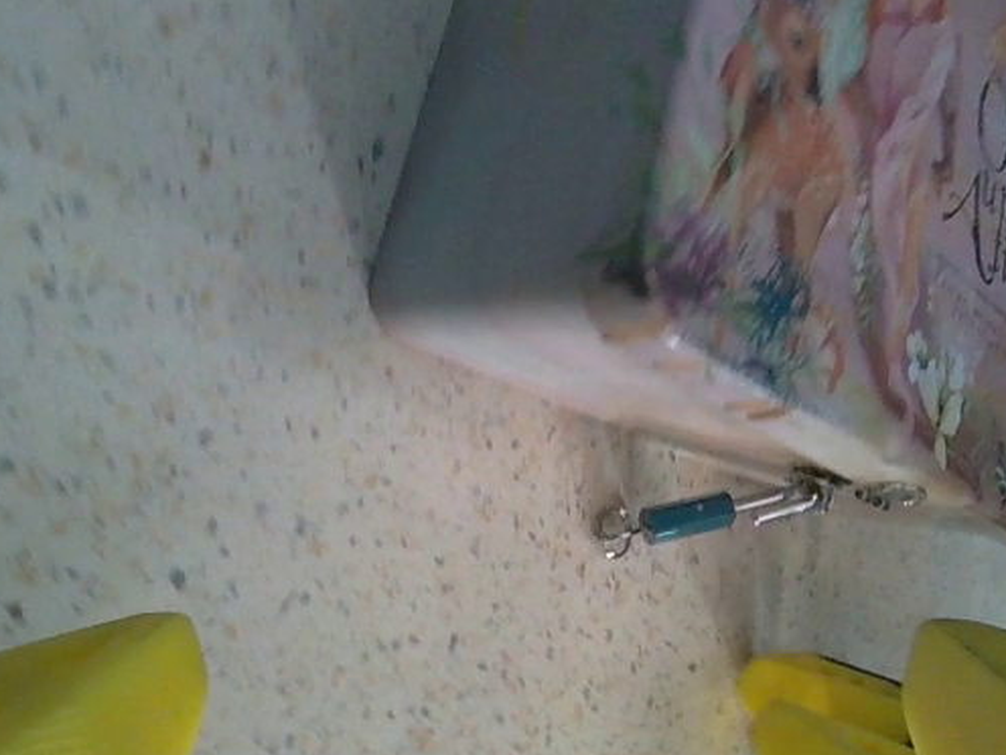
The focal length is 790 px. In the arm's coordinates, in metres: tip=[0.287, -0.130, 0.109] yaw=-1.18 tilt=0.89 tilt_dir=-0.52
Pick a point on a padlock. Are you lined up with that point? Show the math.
Padlock: at (686, 522)
Going straight down, the gripper lands at: (229, 539)
Offset right in the image ≈ 0.123 m
Offset up in the image ≈ -0.006 m (measured in the arm's xy plane; from this camera angle, the point appears above the landing spot)
Image right, in the arm's axes = (cos(yaw), sin(yaw)) = (cos(-1.18), sin(-1.18)) = (0.381, -0.925)
Image up, in the arm's axes = (-sin(yaw), cos(yaw)) = (0.925, 0.381)
Move = offset right × image right + offset up × image up = 0.123 × (0.381, -0.925) + (-0.006) × (0.925, 0.381) = (0.041, -0.116) m
Target = tip + move = (0.287, -0.130) + (0.041, -0.116) = (0.328, -0.246) m
Distance to move = √(0.041² + (-0.116)²) = 0.123 m
Lined up (within 0.02 m)? 0.123 ≥ 0.02, so no
